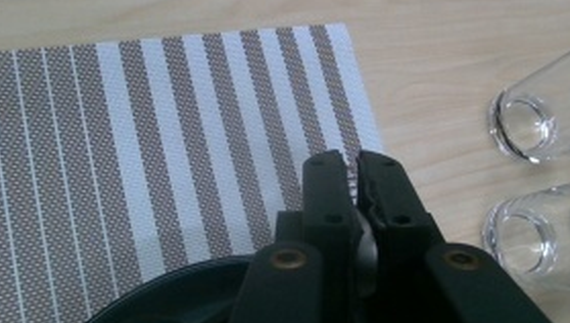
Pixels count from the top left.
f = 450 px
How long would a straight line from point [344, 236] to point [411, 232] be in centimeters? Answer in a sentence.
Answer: That's roughly 1.3 centimetres.
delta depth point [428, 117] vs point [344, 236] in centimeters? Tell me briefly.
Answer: 20.5 centimetres, approximately.
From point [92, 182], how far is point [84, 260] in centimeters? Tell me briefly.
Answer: approx 3.7 centimetres
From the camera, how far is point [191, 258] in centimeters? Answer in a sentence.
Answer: I'd estimate 22.5 centimetres.
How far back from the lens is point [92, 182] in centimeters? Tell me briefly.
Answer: Close to 22.1 centimetres.
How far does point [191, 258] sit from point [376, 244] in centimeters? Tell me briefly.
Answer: Best guess: 15.4 centimetres.
